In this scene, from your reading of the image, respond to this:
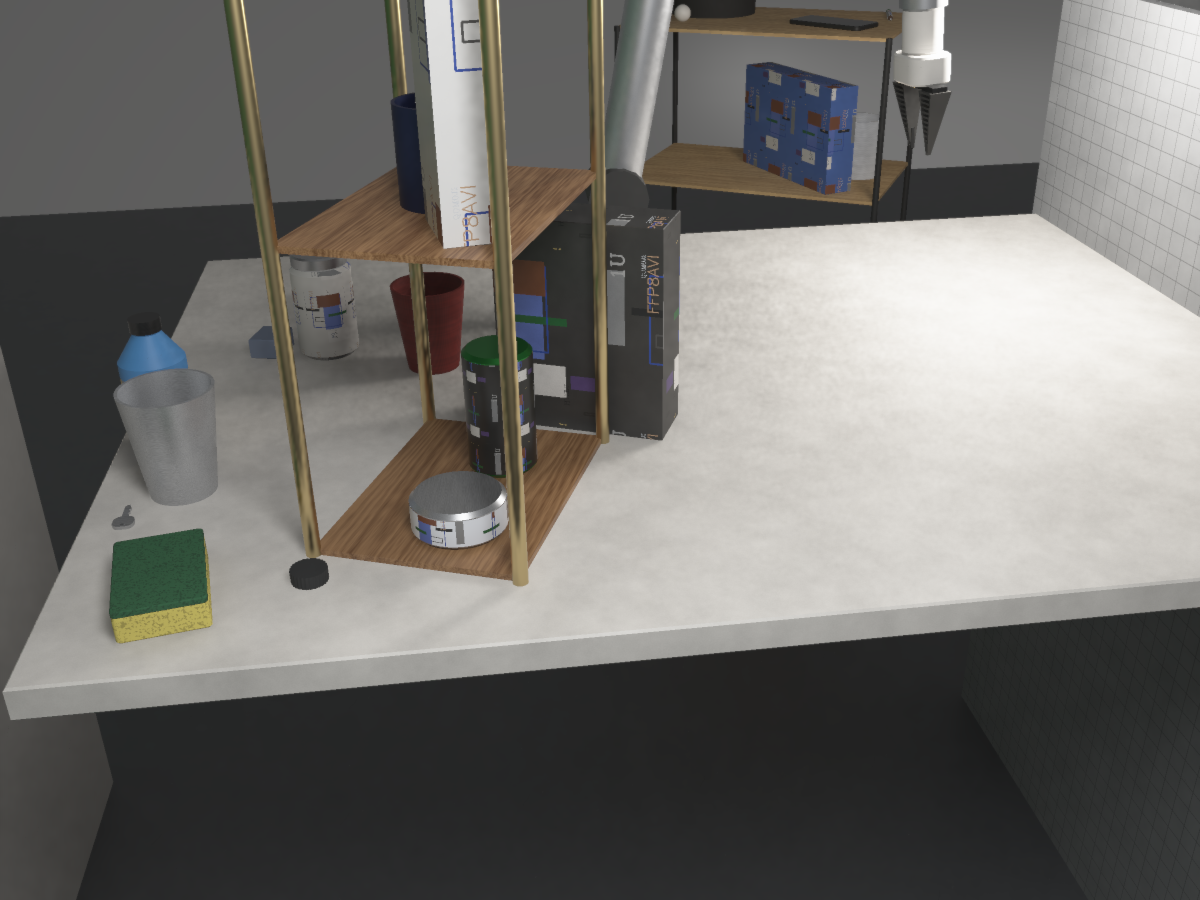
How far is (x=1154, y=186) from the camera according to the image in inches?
62.44

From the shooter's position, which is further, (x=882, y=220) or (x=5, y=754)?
(x=882, y=220)

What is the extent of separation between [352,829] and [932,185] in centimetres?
440.2

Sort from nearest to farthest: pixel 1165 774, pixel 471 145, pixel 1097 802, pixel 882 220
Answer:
pixel 471 145, pixel 1165 774, pixel 1097 802, pixel 882 220

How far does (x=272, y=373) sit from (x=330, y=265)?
0.463 ft

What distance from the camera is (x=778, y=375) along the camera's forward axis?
1.377m

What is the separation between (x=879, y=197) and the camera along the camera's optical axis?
228.6 centimetres

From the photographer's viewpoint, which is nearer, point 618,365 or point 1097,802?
point 618,365

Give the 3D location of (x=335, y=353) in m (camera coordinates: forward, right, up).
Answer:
(1.431, -0.308, 0.112)

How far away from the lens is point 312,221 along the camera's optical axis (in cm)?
98.6

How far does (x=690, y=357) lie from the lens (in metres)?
1.427

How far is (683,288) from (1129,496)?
68.5cm

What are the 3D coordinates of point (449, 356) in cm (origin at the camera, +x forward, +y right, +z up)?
(139.1, -17.0, 10.6)

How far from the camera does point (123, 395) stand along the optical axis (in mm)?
1122

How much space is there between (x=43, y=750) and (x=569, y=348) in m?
1.166

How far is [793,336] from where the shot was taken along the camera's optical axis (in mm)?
1479

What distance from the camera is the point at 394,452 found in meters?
1.225
